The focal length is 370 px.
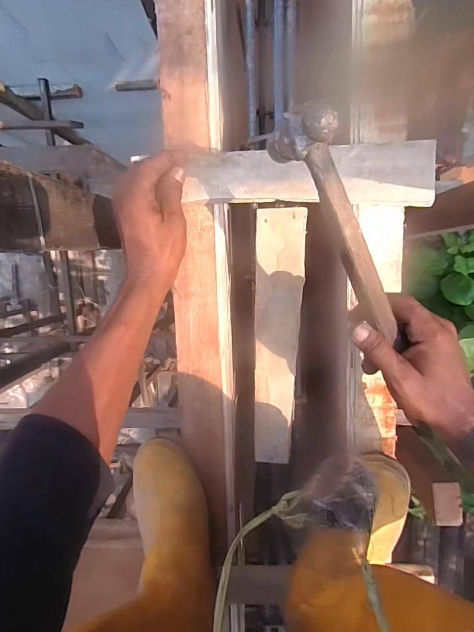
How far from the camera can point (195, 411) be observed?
1.592ft

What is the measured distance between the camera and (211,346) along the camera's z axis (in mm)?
480

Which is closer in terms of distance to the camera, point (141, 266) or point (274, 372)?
point (141, 266)

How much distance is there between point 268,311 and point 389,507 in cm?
28.6

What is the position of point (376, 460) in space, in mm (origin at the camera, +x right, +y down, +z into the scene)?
(171, 177, 457)

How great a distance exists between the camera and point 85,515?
0.287 m

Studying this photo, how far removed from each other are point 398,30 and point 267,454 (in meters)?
0.532

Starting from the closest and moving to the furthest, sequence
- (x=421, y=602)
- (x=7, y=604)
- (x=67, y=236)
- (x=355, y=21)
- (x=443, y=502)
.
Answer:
(x=7, y=604), (x=421, y=602), (x=67, y=236), (x=355, y=21), (x=443, y=502)

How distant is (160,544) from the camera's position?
1.421ft

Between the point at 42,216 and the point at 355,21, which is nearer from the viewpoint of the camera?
the point at 42,216

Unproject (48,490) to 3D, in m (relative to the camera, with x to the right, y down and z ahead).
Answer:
(-0.135, 0.125, 0.268)

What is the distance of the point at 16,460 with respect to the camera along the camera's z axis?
0.260 m

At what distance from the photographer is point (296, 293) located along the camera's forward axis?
0.486 m

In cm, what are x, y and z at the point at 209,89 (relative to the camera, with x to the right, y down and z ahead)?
(-3.2, -26.2, 43.3)

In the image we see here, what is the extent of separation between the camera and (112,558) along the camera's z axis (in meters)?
0.852

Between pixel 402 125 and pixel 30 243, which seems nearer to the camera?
pixel 30 243

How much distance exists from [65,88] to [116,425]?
6.694 feet

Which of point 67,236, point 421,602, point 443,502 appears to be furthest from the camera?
point 443,502

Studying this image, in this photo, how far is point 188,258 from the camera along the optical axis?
0.465 m

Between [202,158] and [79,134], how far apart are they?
2.008 meters

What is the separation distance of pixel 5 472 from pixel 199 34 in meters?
0.475

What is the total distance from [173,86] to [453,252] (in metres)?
1.105

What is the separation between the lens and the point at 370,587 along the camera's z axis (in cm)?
28.0
